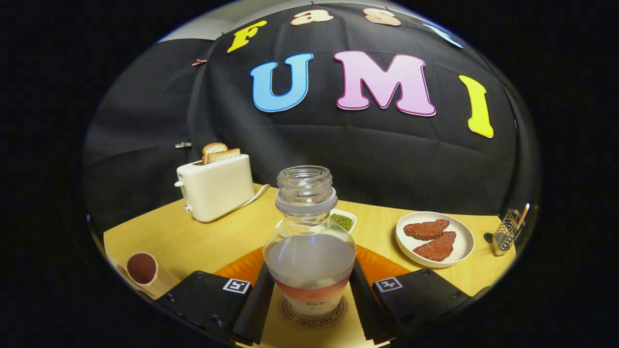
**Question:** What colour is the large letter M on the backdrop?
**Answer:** The letter M is pink.

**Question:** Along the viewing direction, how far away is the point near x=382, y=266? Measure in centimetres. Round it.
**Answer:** It's about 9 centimeters away.

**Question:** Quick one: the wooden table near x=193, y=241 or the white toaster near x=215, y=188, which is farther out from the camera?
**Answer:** The white toaster is more distant.

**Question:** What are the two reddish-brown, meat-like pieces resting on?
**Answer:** A white plate

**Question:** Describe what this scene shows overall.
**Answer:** A fisheye view shows a gripper at a light wooden table with an open clear bottle between its jaws. A toaster with bread and a plate of meat-like pieces are also on the table. Behind them, colourful letters hang on a dark backdrop.

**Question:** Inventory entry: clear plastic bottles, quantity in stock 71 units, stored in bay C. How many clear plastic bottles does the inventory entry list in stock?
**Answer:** 71 units

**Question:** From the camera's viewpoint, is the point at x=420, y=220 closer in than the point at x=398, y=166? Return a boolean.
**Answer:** True

